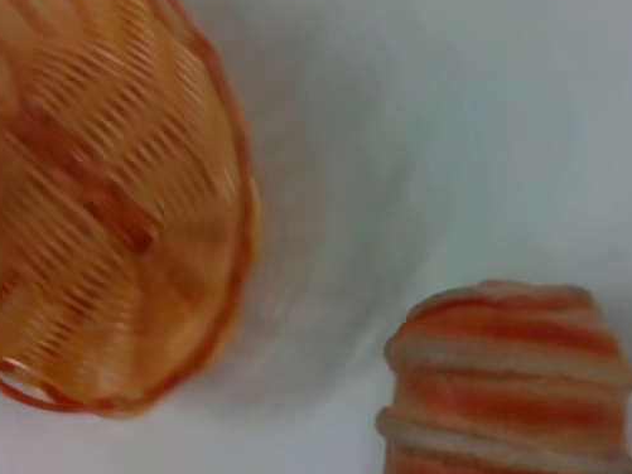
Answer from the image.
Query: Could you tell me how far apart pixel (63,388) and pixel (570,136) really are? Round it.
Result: The estimated distance from pixel (570,136) to pixel (63,388) is 18 cm.
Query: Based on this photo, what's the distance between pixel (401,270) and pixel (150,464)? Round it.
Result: The Euclidean distance from pixel (401,270) to pixel (150,464) measures 11 cm.
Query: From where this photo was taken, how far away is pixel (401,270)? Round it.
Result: Looking through the camera, pixel (401,270) is about 26 cm away.
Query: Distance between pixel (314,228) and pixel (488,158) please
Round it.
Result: The distance from pixel (314,228) to pixel (488,158) is 6 cm.
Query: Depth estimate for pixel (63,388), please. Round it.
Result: From where the picture was taken, pixel (63,388) is about 25 cm away.
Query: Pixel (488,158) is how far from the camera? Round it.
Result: The depth of pixel (488,158) is 25 cm.
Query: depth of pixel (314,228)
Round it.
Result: Pixel (314,228) lies at roughly 27 cm from the camera.
